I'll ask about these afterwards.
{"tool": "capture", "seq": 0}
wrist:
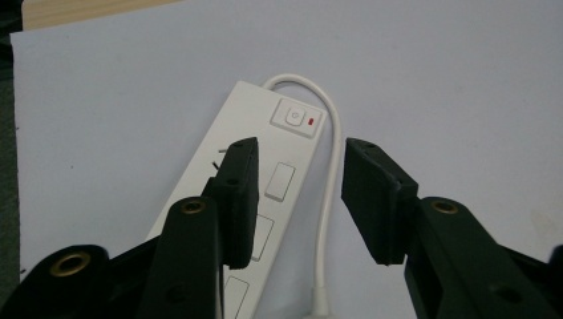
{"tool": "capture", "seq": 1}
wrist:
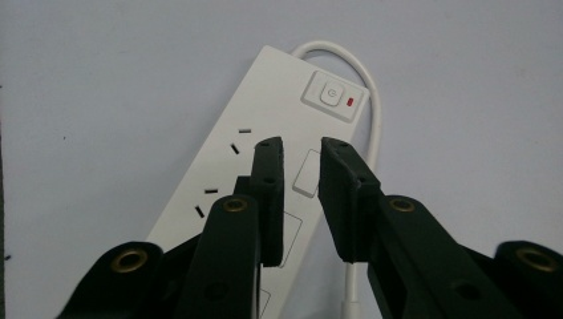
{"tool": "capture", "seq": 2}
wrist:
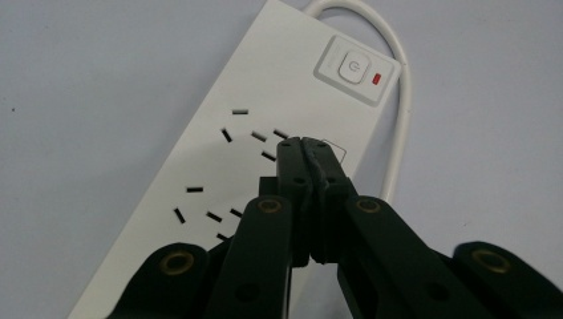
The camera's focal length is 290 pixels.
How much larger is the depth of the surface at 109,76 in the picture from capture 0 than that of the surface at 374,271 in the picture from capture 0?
around 6.3 centimetres

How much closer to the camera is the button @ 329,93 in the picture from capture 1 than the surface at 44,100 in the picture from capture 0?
6.3 centimetres

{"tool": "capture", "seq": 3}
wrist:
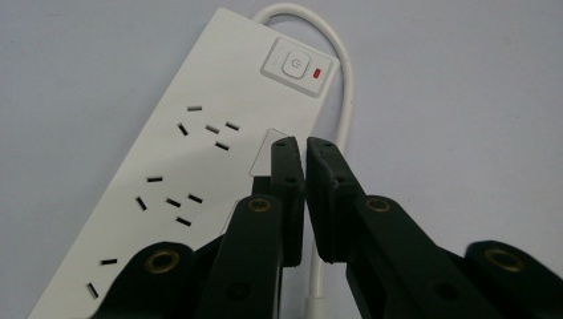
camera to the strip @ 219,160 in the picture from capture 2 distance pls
around 13.9 centimetres

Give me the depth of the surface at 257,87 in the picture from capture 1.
around 19.7 centimetres

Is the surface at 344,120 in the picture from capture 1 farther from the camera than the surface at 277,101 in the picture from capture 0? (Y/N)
N

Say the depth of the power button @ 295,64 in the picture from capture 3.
around 17.2 centimetres

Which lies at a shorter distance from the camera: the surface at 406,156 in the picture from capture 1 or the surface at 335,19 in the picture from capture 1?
the surface at 406,156 in the picture from capture 1

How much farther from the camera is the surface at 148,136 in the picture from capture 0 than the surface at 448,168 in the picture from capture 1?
3.7 centimetres

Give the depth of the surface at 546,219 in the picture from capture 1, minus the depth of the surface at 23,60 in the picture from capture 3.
2.8 centimetres

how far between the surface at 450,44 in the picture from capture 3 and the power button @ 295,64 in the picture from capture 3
around 13.8 centimetres

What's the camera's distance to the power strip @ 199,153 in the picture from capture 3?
around 15.4 centimetres

